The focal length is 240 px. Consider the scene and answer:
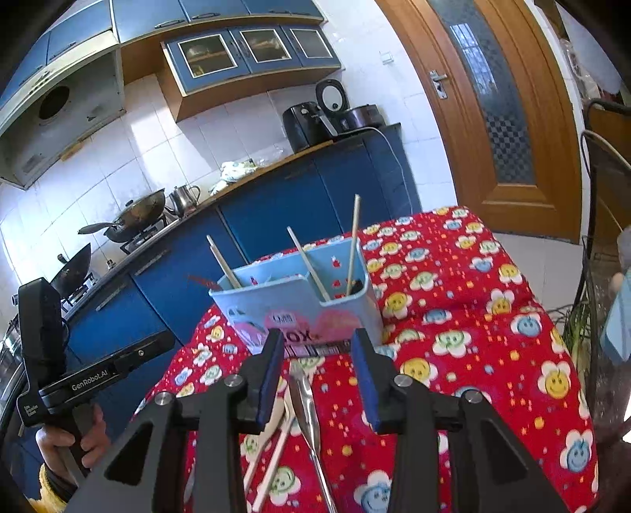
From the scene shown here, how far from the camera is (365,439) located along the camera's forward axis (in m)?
0.166

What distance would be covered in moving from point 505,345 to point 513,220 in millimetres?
1396

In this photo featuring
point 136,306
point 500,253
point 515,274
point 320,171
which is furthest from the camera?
point 320,171

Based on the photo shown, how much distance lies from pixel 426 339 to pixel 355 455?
135 millimetres

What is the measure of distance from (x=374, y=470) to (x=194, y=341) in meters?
0.414

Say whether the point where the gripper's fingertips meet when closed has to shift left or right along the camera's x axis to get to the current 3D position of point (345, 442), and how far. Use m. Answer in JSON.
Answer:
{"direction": "right", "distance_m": 0.024}

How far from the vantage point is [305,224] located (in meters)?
1.003

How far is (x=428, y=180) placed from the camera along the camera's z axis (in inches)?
55.12

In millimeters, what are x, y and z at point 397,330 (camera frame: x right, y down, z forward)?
(100, 70, 281)

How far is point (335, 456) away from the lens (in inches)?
6.32

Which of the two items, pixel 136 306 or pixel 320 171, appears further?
pixel 320 171

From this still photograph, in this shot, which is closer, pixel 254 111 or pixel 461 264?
pixel 461 264

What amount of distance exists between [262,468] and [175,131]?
1.449 metres

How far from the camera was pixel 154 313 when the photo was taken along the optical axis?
0.679 meters

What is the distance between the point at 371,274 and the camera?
1.219 ft

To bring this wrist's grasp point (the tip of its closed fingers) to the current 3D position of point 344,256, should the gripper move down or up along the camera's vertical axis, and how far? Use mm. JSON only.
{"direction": "up", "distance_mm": 57}

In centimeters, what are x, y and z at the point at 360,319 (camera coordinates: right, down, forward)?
(4.5, 4.7, 24.2)

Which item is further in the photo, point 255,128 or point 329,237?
point 255,128

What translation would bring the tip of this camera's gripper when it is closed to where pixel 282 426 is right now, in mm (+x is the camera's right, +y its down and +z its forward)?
(-34, 114, 75)

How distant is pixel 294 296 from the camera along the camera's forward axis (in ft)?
0.784

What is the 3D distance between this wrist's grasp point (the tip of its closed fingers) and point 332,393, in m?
0.123

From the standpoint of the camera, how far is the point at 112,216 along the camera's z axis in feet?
2.862

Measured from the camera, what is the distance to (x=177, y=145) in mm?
1013

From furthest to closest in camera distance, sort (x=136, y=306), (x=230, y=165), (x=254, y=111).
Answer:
1. (x=254, y=111)
2. (x=230, y=165)
3. (x=136, y=306)

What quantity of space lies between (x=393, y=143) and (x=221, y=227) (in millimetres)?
1156

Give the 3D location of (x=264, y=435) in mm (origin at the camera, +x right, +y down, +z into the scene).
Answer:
(-51, 159, 196)

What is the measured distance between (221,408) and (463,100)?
1.514 metres
